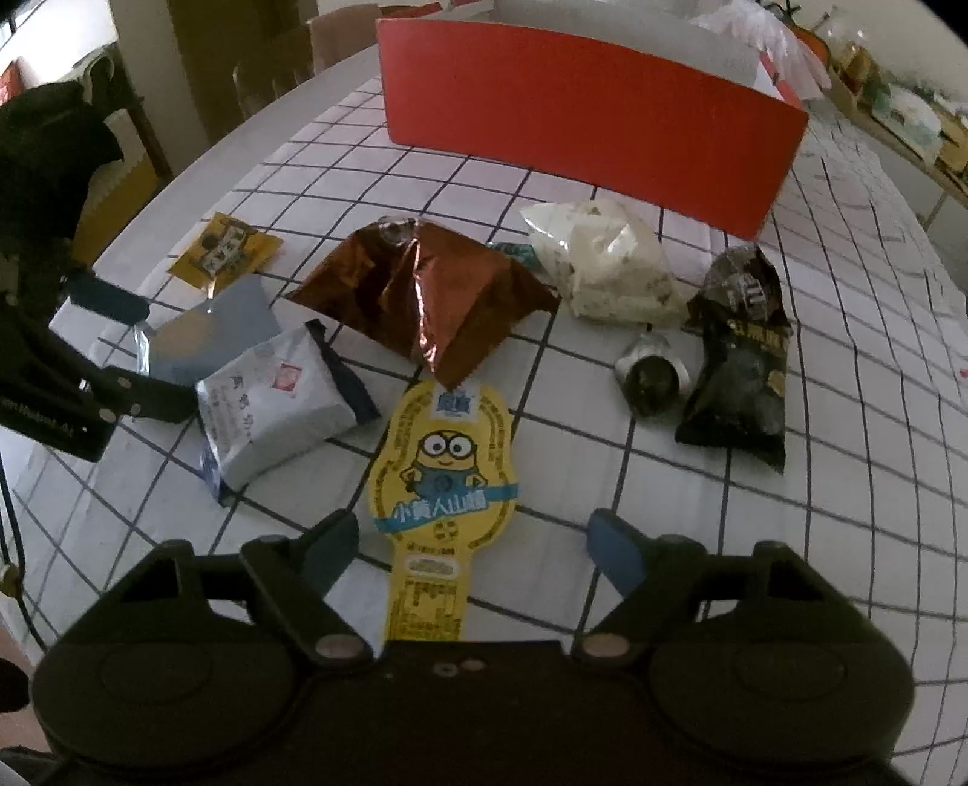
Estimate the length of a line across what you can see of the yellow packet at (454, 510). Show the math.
Real span ≈ 5.1 cm
Edge pixels: (370, 510), (514, 510)
Span in the image = 514 - 370 = 144 px
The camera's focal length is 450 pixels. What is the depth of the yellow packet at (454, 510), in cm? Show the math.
Distance = focal length · real span / span in the image = 450 · 5.1 / 144 = 15.9 cm
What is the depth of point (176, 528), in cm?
15.8
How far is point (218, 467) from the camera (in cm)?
15.5
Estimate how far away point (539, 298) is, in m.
0.196
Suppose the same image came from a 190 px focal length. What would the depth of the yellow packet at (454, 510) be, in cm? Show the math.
Distance = focal length · real span / span in the image = 190 · 5.1 / 144 = 6.7 cm
